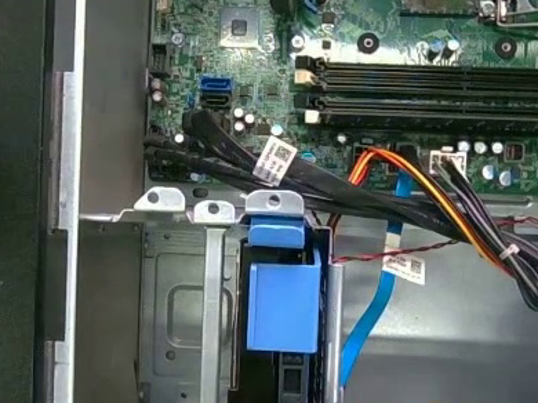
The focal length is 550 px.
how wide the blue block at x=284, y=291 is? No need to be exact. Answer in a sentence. A gripper closing on the blue block at x=284, y=291 needs an opening of about 2 centimetres.
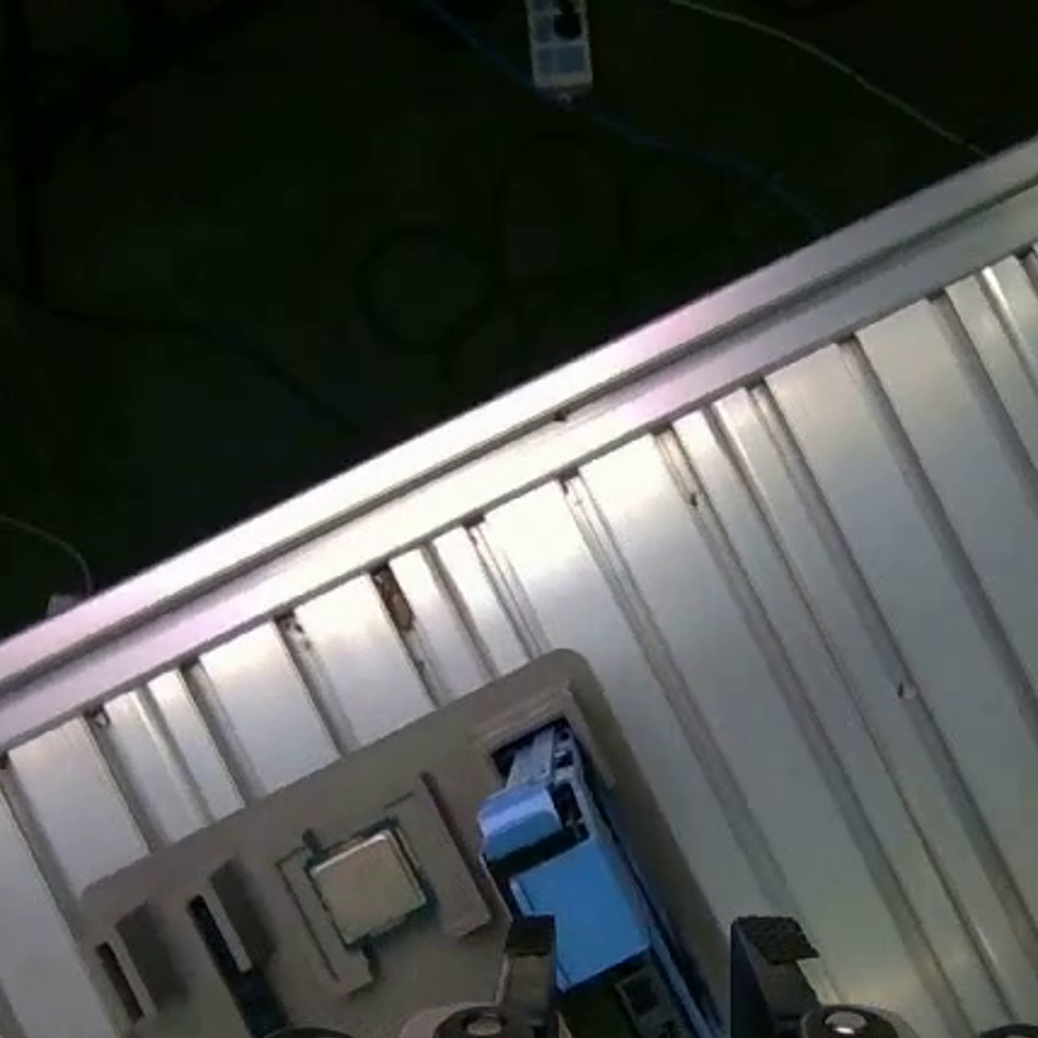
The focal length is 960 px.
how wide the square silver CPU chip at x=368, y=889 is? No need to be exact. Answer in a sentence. A gripper closing on the square silver CPU chip at x=368, y=889 needs an opening of about 3 centimetres.
